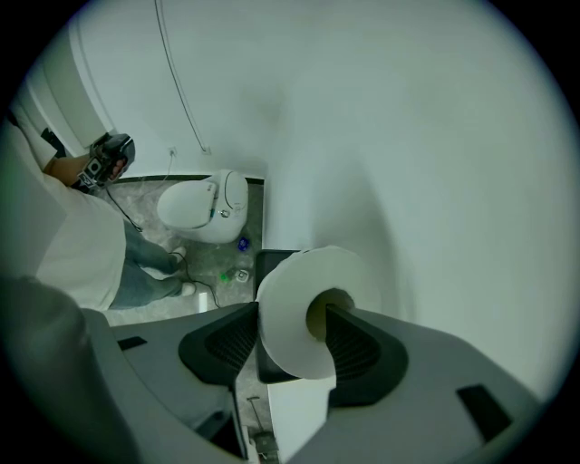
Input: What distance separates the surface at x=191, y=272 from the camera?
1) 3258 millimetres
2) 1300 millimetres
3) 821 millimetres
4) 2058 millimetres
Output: 2
